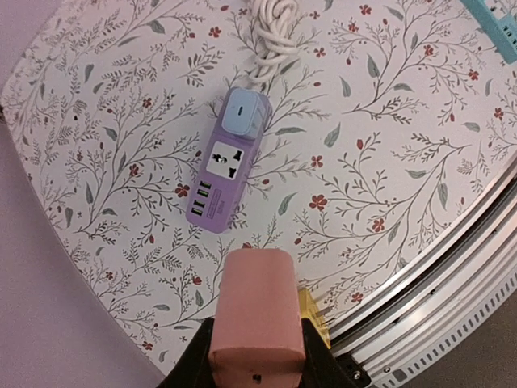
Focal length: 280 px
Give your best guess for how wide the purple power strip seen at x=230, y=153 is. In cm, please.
Just about 5.1 centimetres.
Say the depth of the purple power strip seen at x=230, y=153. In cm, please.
Somewhere near 28.8 centimetres.
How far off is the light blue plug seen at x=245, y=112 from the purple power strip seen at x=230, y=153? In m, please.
It's about 0.059 metres.
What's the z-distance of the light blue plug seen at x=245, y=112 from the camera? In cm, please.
Roughly 24.1 centimetres from the viewpoint.
